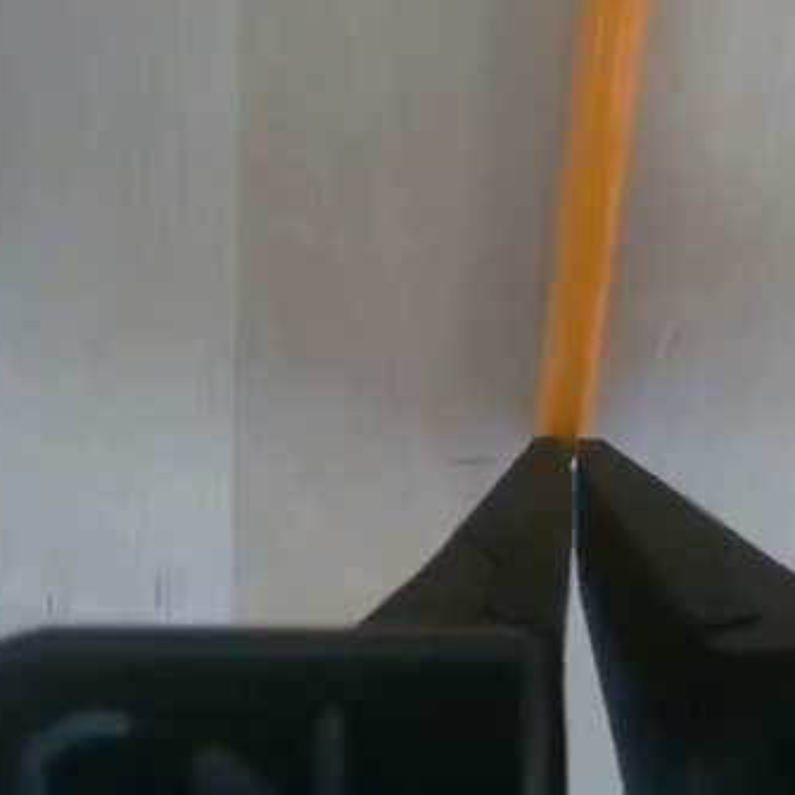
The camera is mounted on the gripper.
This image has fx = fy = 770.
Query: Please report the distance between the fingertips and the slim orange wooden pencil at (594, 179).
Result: 44 millimeters.
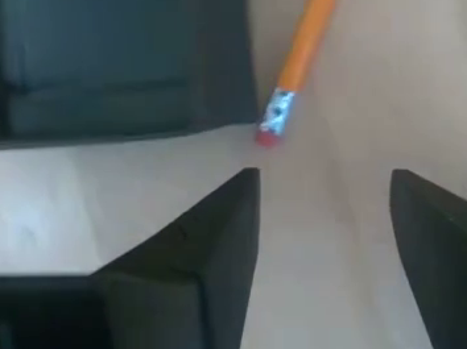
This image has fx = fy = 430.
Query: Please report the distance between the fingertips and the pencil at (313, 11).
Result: 59 millimeters.
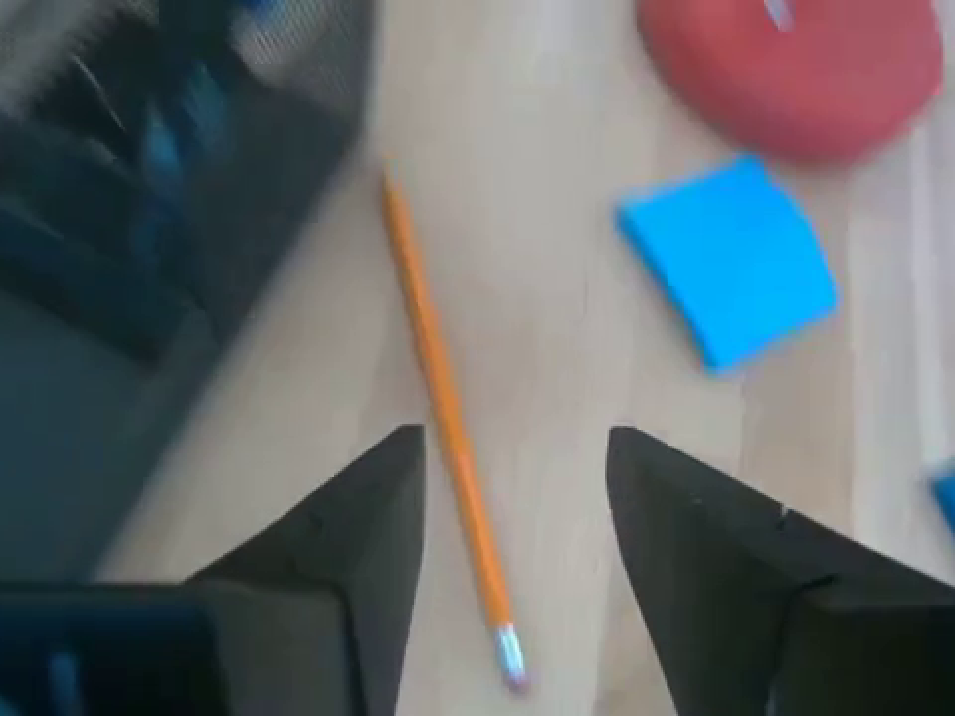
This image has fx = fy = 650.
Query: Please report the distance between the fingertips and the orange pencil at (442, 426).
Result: 113 millimeters.
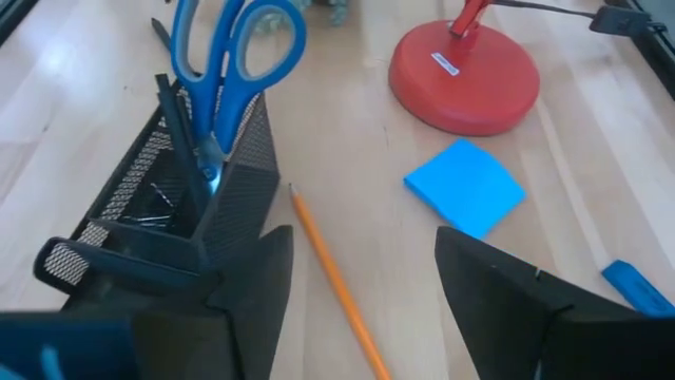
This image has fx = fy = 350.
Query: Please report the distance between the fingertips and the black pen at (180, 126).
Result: 141 millimeters.
